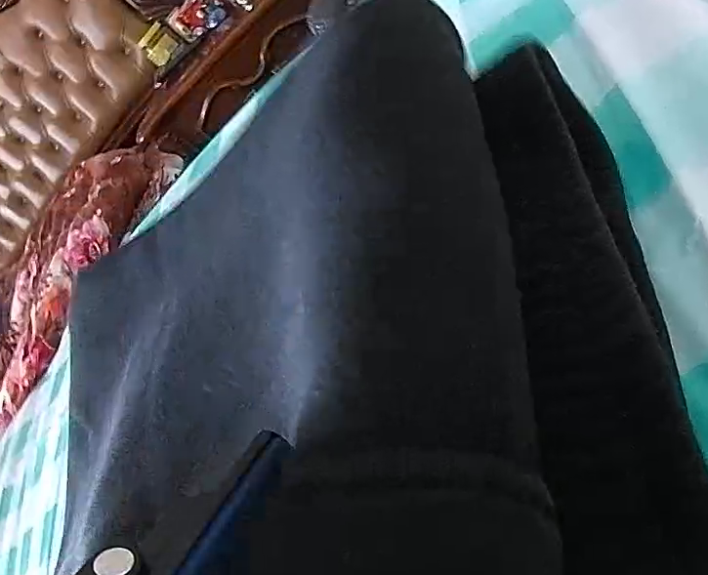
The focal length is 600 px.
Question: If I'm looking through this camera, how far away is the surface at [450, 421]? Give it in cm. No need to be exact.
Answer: 10 centimetres.

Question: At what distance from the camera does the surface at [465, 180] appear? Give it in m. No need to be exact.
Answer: 0.14 metres.

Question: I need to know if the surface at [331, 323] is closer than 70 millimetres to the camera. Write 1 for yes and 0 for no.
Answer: 0

